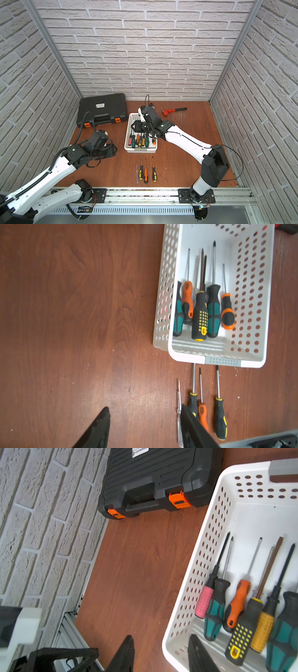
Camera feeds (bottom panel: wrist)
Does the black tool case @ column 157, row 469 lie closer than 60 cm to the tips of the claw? Yes
